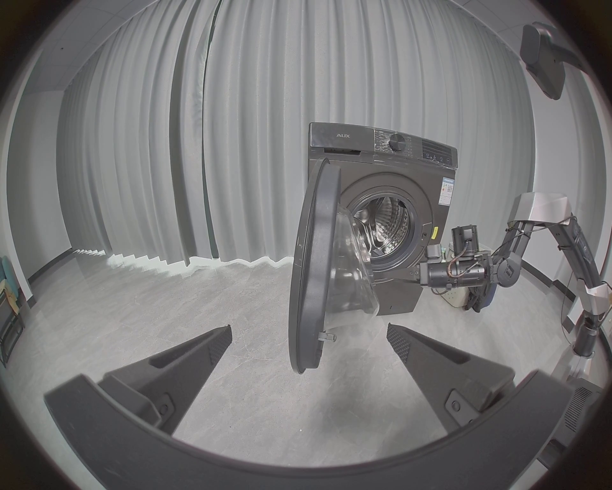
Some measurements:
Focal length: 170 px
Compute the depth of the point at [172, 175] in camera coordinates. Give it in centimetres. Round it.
84
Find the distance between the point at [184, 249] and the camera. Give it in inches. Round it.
41
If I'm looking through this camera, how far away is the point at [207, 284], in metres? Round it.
1.01
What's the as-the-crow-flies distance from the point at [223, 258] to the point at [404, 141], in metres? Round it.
1.33
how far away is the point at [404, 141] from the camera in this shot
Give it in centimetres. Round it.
45
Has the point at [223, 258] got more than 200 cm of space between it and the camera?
No
